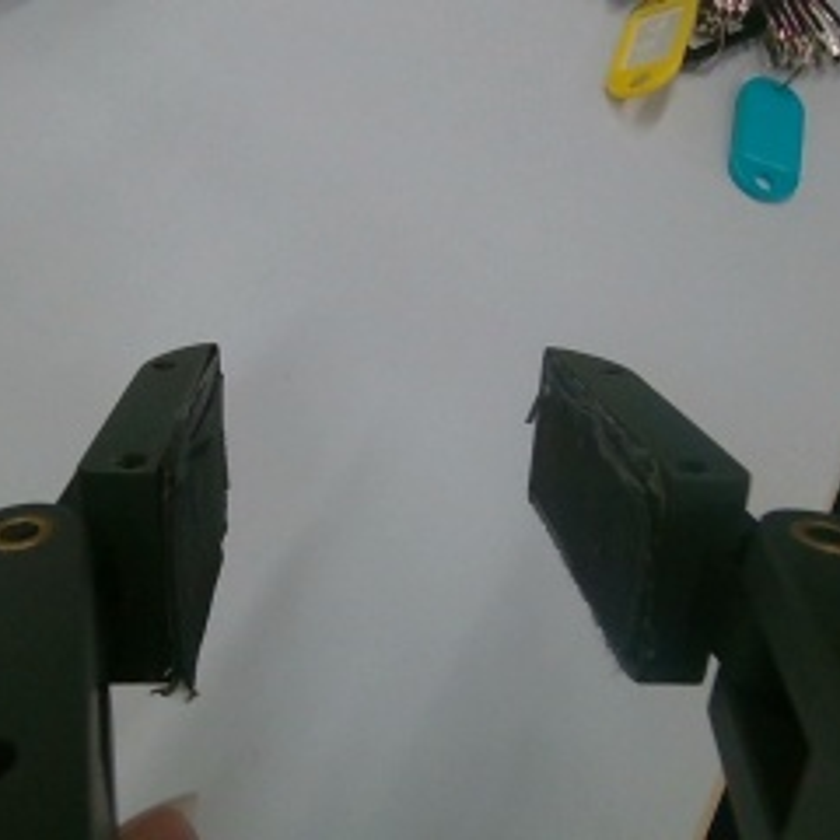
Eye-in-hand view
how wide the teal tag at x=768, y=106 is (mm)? 21 millimeters
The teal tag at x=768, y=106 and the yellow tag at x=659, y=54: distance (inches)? 1.6 inches
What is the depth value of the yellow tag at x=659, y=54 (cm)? 22.7 centimeters
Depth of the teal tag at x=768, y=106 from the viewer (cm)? 23.5 centimeters
